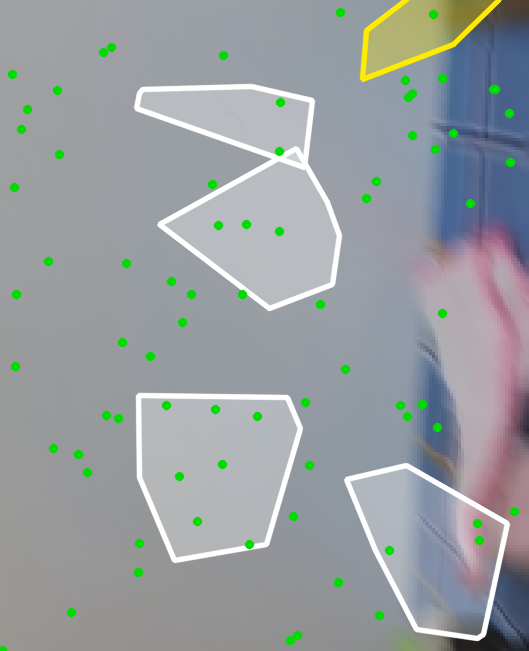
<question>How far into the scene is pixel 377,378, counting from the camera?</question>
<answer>38.5 cm.</answer>
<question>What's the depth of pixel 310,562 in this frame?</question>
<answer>44.9 cm.</answer>
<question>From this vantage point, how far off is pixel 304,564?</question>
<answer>44.8 cm.</answer>
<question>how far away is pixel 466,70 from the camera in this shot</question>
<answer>27.7 cm.</answer>
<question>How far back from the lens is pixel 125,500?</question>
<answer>39.3 cm.</answer>
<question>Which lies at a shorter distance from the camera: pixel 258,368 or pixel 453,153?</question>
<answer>Pixel 453,153.</answer>
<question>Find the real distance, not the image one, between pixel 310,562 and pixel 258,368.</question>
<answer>19.8 cm.</answer>
